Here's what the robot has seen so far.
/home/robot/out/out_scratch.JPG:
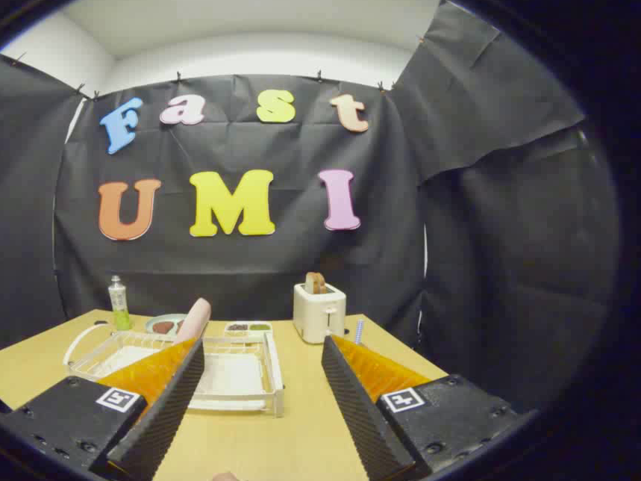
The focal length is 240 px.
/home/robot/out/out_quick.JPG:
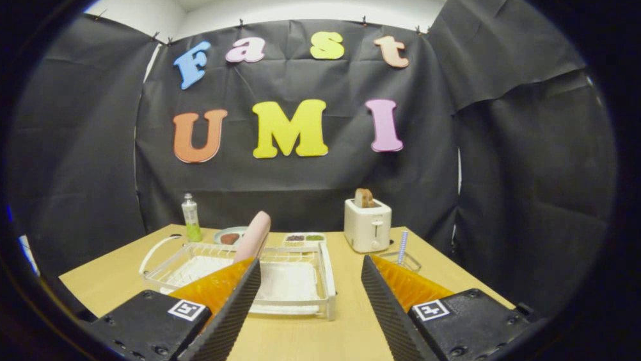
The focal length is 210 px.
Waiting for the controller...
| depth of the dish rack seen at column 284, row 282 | 45 cm |
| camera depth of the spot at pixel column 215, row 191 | 89 cm |
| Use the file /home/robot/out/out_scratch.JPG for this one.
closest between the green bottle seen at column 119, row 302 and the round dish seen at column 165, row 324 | the green bottle |
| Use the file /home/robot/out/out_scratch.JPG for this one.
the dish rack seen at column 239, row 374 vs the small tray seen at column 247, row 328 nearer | the dish rack |
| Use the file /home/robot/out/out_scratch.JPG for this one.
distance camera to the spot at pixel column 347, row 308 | 102 cm |
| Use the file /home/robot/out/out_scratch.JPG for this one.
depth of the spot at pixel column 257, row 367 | 46 cm |
